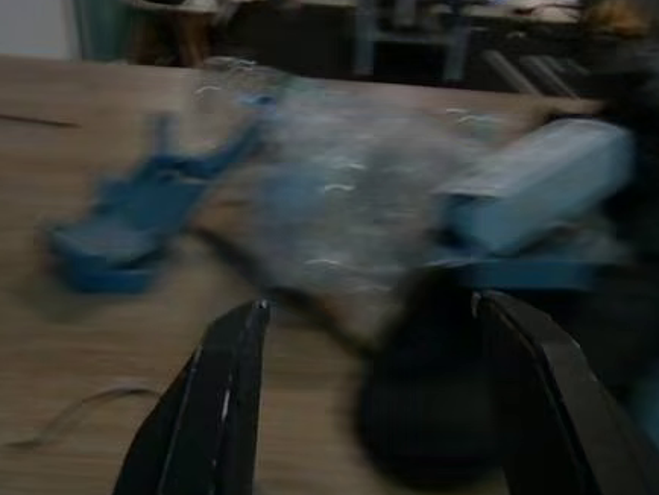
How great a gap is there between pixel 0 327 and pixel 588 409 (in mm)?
258

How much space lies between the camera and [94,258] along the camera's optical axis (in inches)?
11.20

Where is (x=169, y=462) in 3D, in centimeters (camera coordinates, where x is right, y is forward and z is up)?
(-1.8, 7.1, -2.4)

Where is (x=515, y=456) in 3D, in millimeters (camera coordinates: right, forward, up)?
(27, 90, -30)

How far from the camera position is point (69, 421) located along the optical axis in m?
0.22

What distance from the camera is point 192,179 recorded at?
0.33m

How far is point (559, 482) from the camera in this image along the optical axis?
0.247ft

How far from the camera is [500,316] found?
0.10 m

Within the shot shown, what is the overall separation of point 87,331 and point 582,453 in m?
0.23

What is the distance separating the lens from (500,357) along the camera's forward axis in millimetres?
99

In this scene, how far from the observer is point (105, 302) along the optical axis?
282mm

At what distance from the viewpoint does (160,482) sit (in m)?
0.07

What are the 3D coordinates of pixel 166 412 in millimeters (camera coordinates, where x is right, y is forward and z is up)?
(-21, 79, -21)

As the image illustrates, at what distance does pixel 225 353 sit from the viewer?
3.44 inches
